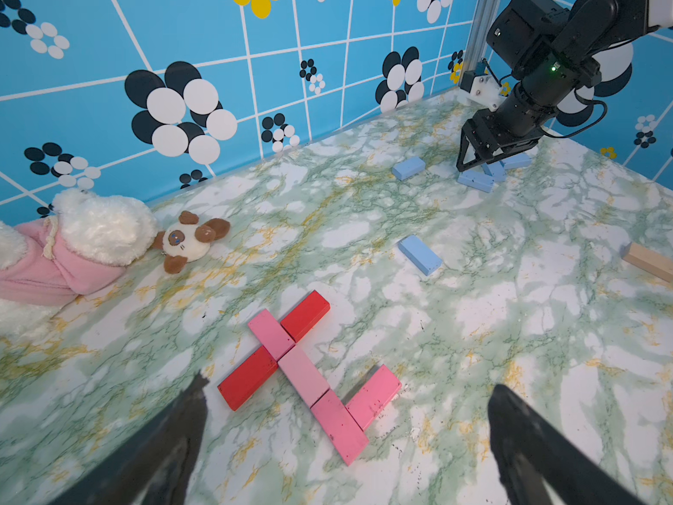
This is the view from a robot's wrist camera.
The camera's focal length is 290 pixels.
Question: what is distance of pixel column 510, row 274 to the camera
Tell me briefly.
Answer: Around 420 millimeters.

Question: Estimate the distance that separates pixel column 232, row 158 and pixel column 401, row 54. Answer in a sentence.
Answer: I get 460 millimeters.

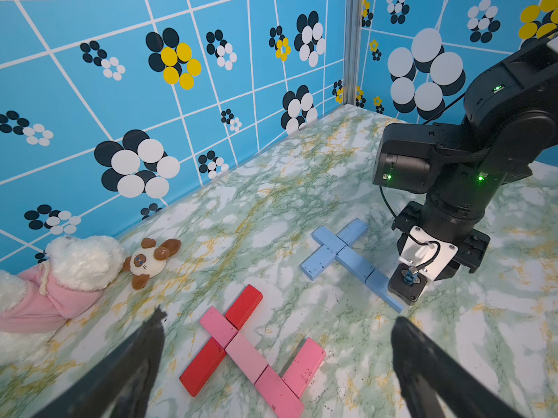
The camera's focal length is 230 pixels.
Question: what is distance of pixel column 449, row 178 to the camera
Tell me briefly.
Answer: Around 262 millimeters.

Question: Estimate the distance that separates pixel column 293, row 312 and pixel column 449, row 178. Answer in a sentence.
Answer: I get 278 millimeters.

